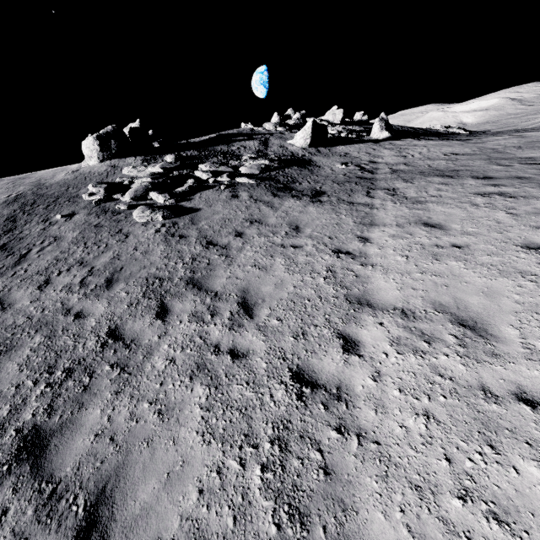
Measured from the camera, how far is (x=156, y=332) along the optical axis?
18.7ft

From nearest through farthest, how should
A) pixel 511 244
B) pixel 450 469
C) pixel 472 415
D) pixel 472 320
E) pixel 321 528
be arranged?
1. pixel 321 528
2. pixel 450 469
3. pixel 472 415
4. pixel 472 320
5. pixel 511 244

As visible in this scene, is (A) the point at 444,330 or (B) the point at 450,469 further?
(A) the point at 444,330

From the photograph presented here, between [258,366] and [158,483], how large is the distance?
1994 mm

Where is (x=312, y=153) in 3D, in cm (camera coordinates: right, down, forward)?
(318, -872, 2016)

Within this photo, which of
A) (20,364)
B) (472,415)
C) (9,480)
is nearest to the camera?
(472,415)

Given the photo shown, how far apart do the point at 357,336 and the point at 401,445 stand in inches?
72.8

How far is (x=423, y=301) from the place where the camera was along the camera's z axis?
5.16 meters

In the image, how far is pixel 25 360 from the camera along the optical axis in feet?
17.4

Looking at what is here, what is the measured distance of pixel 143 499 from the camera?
10.4 feet

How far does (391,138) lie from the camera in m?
25.8

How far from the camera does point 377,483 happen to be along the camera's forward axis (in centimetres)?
297

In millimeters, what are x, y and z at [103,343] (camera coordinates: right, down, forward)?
(-3423, 1517, 5547)

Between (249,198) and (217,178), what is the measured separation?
12.2 ft

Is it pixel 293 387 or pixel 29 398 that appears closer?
pixel 293 387

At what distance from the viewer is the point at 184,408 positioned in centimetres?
412

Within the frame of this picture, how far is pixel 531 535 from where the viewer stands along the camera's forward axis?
7.88 feet

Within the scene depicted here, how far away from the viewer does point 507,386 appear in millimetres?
3488

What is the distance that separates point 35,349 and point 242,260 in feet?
16.5

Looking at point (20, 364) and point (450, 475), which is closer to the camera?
point (450, 475)

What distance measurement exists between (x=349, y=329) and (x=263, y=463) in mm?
2618

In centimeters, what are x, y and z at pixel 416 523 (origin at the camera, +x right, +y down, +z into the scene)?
(143, 248, 264)

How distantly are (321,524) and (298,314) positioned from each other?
326cm
